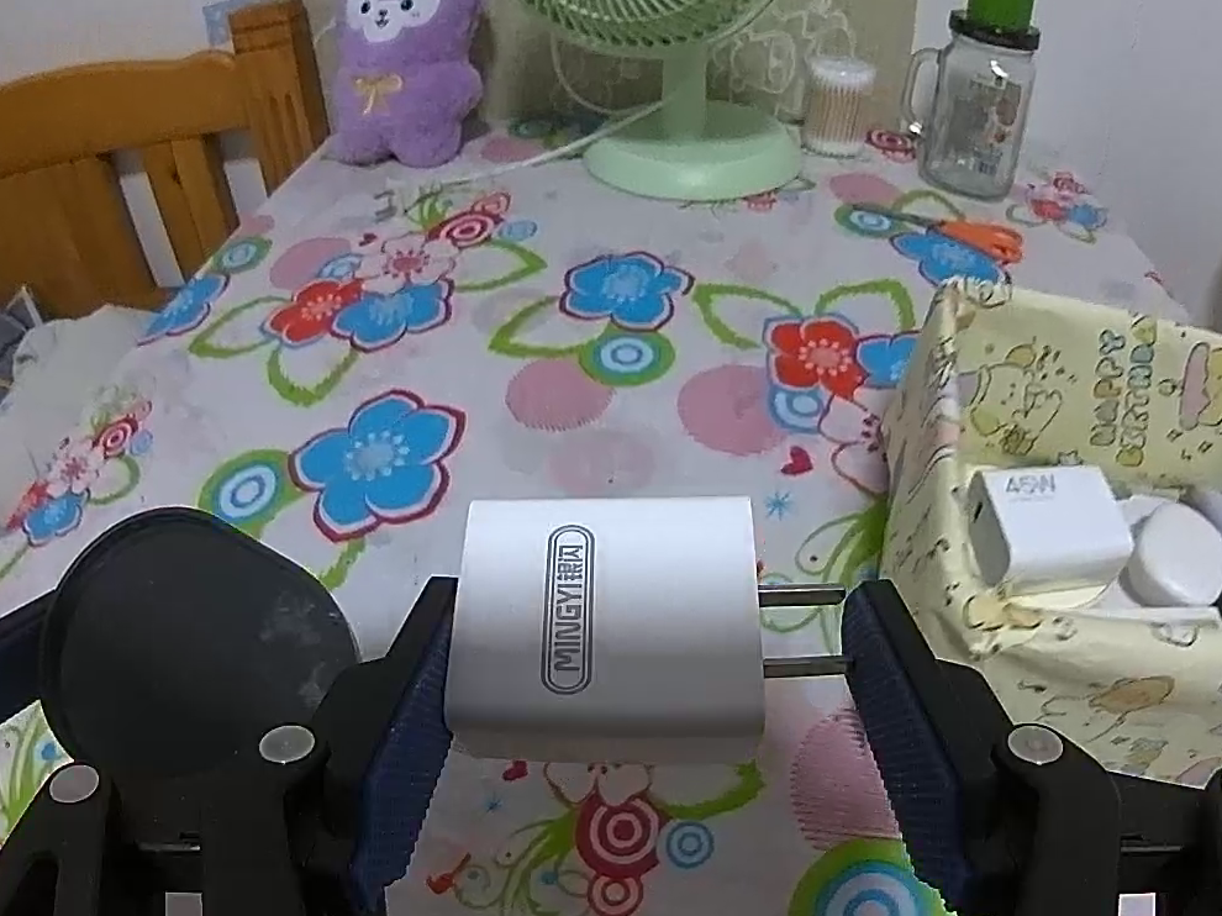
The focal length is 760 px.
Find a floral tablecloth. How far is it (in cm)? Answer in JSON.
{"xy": [543, 346], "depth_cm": 40.6}
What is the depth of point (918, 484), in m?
0.219
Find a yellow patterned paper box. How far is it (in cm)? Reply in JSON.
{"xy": [1160, 667], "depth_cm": 15.4}
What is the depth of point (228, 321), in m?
0.428
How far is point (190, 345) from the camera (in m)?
0.412
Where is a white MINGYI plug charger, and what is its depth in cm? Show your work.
Position in the image: (605, 630)
Edge pixels: (453, 630), (759, 630)
Size in pixels = 759 - 453 = 306 px
Actual size: about 4.4 cm
Distance = focal length * actual size / size in pixels = 760 * 4.4 / 306 = 10.9 cm
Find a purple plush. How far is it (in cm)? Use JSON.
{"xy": [407, 37], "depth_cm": 53.5}
